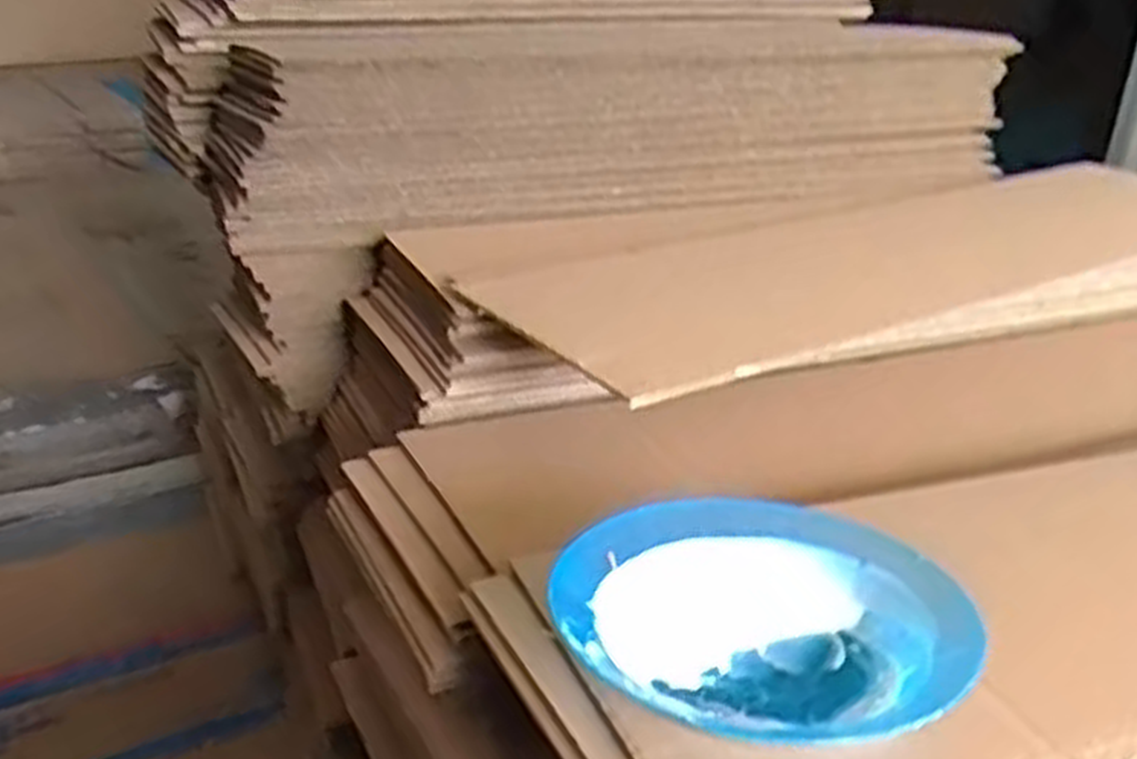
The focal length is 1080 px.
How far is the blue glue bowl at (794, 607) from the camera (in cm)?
58.8
